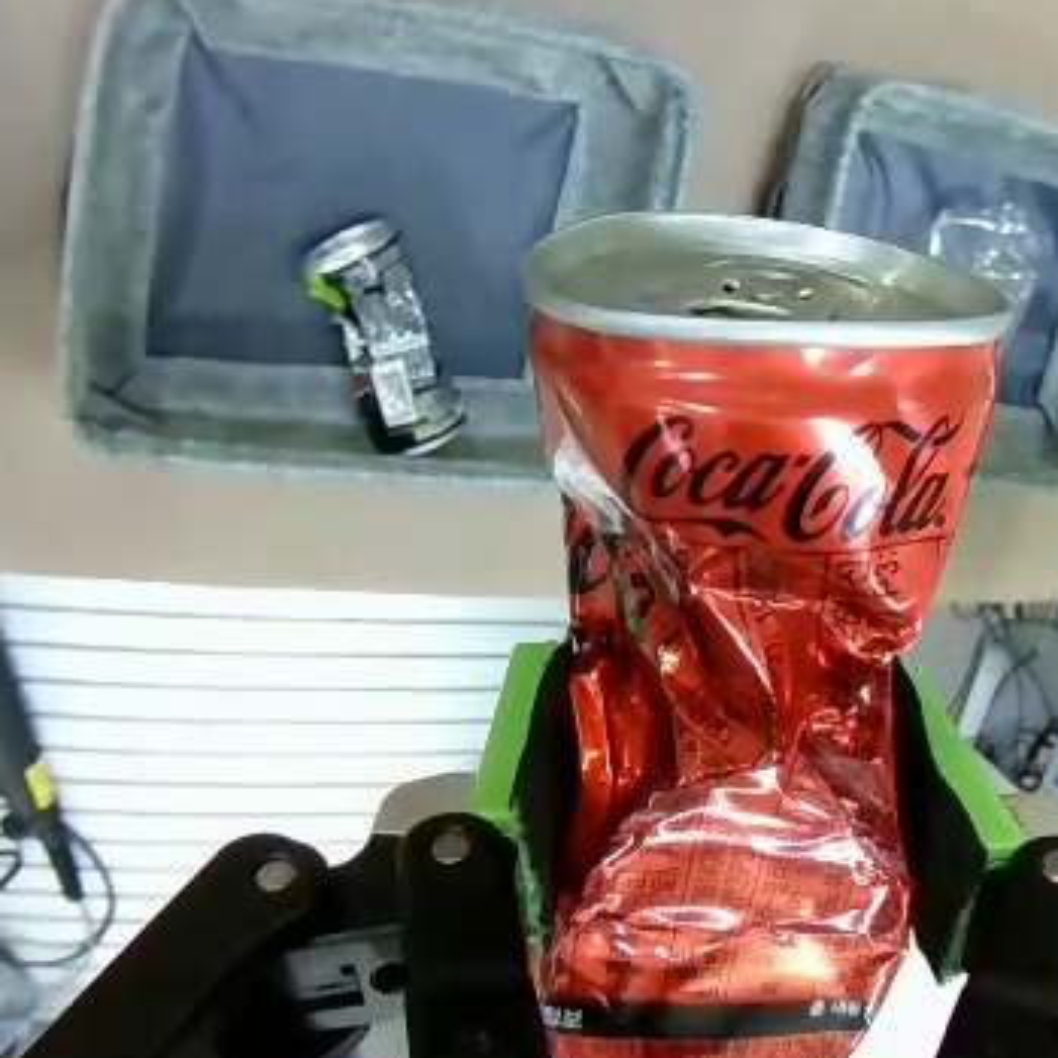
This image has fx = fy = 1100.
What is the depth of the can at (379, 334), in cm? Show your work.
Physical size ≈ 11.7 cm
Endpoints: (341, 233), (425, 454)
Apparent size = √((425 − 341)² + (454 − 233)²) = 236 px
Distance = focal length × physical size / apparent size = 1100 × 11.7 / 236 = 54.5 cm
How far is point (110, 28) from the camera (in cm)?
39.5
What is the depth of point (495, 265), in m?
0.579
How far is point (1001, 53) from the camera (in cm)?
66.2
